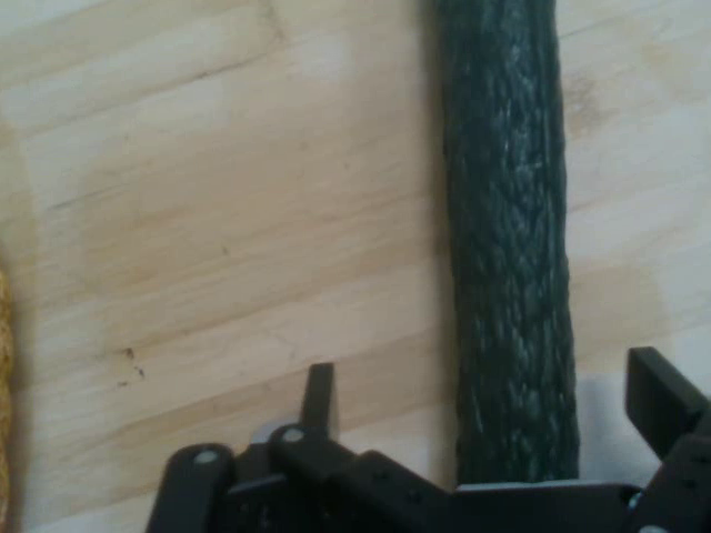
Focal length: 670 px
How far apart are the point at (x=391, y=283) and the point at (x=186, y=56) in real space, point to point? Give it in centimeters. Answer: distance from the point at (x=391, y=283) to the point at (x=186, y=56) is roughly 12.2 centimetres
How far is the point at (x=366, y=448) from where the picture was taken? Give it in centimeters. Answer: The point at (x=366, y=448) lies at roughly 22.2 centimetres from the camera.
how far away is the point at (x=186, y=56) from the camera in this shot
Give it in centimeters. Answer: The depth of the point at (x=186, y=56) is 26.3 centimetres.
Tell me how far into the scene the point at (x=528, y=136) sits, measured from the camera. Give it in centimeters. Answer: The depth of the point at (x=528, y=136) is 20.9 centimetres.
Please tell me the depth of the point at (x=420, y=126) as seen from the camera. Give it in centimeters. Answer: The depth of the point at (x=420, y=126) is 24.4 centimetres.
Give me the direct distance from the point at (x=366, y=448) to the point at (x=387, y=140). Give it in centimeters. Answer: A string stretched from the point at (x=366, y=448) to the point at (x=387, y=140) would measure 10.9 centimetres.
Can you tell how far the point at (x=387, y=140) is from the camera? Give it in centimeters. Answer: The camera is separated from the point at (x=387, y=140) by 24.4 centimetres.
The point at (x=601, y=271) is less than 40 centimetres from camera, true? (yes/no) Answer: yes
